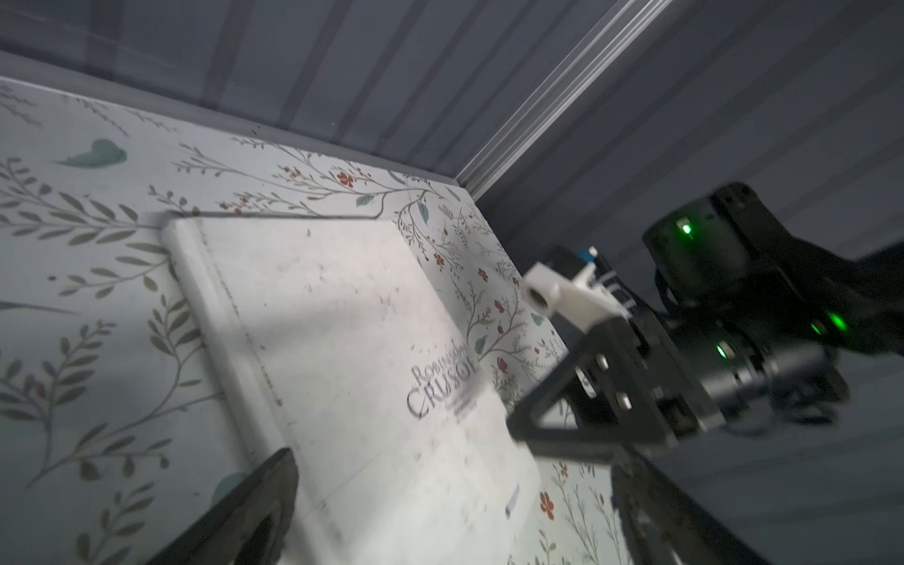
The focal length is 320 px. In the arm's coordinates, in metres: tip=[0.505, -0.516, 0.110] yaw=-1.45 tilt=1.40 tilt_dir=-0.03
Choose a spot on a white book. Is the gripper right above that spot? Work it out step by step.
White book: pixel (353, 379)
Where the gripper would land: (338, 524)
Gap right in the picture ≈ -0.010 m (measured parallel to the ground, though from here the point appears right of the landing spot)
Gap up in the picture ≈ 0.056 m
Picture right, in the arm's axes = (cos(yaw), sin(yaw)) = (cos(-1.45), sin(-1.45)) = (0.121, -0.993)
Picture up, in the arm's axes = (-sin(yaw), cos(yaw)) = (0.993, 0.121)
Move = gap right × picture right + gap up × picture up = -0.010 × (0.121, -0.993) + 0.056 × (0.993, 0.121) = (0.054, 0.017) m
New position = tip + move = (0.505, -0.516) + (0.054, 0.017) = (0.559, -0.499) m
Distance to move = √(0.054² + 0.017²) = 0.057 m
Lined up (within 0.02 m)? 0.057 ≥ 0.02, so no
